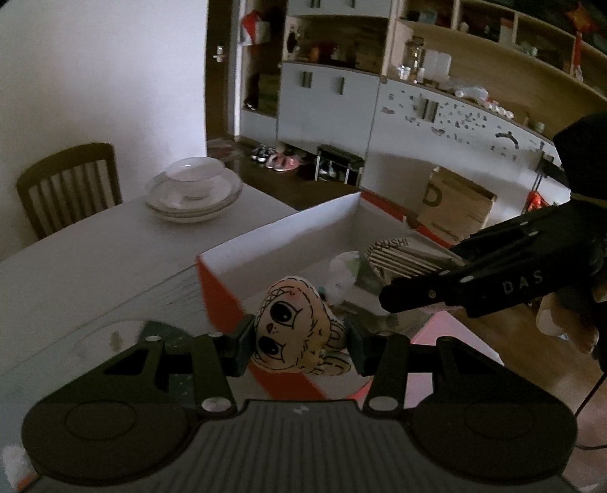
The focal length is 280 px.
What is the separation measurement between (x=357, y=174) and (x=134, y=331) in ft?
6.764

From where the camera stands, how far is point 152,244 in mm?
456

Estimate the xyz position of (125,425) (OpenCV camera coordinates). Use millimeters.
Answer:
(-38, 38, 44)

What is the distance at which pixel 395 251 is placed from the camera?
0.162 m

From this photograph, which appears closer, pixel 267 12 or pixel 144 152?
pixel 144 152

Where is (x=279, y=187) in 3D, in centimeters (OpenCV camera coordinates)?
(-20.0, -48.3, 231.4)

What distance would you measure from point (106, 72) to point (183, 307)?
1.059m

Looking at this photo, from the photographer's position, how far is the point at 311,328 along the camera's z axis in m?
0.127

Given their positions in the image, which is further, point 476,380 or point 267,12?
point 267,12

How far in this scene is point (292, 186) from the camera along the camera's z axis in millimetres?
2346

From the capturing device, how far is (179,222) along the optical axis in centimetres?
49.2

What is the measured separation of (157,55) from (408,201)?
1828 mm

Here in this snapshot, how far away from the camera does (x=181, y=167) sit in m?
0.510

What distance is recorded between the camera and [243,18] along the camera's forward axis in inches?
86.19

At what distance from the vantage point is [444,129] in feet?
5.130

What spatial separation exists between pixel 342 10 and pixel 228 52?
1464 millimetres

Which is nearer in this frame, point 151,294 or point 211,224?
point 151,294
